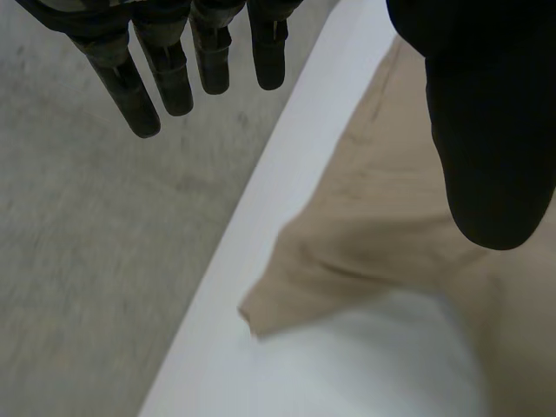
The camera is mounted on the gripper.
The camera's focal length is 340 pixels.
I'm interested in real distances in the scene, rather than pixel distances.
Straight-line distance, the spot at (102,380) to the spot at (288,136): 53 cm.
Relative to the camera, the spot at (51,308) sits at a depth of 51 cm.
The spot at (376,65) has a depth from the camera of 51 cm.
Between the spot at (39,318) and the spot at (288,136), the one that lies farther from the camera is the spot at (288,136).
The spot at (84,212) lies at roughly 55 cm from the camera.
